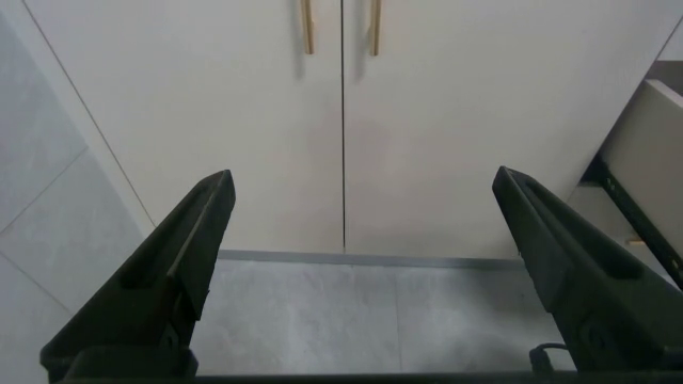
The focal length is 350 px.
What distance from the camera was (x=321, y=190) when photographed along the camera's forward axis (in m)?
0.60

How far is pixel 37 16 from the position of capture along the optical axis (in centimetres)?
42.7

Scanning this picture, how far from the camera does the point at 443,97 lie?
466 mm

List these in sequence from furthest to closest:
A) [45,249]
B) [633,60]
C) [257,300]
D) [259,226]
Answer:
[257,300] → [259,226] → [45,249] → [633,60]

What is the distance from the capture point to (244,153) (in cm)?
55.4

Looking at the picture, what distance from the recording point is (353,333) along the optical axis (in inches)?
28.60

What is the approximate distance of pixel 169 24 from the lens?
1.377 feet

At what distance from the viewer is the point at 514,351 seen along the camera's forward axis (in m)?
0.68

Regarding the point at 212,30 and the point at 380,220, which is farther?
the point at 380,220

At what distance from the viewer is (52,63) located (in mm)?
468

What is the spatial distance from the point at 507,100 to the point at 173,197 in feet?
1.89

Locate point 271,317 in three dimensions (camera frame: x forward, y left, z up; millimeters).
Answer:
(758, 150, -262)

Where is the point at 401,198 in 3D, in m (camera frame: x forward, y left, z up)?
(0.606, -0.107, -0.002)

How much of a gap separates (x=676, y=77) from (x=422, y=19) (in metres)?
0.36

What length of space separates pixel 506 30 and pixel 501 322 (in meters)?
0.58

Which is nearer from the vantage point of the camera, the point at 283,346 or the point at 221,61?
the point at 221,61

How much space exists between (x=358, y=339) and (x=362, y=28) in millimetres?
582

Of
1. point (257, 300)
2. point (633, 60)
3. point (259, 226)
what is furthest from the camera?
point (257, 300)

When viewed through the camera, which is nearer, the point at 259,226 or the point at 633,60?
the point at 633,60

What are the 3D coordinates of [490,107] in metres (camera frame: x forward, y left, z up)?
(0.471, -0.205, 0.124)

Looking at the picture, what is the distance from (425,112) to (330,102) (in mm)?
133

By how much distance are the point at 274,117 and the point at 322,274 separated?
445 millimetres

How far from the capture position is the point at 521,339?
699mm
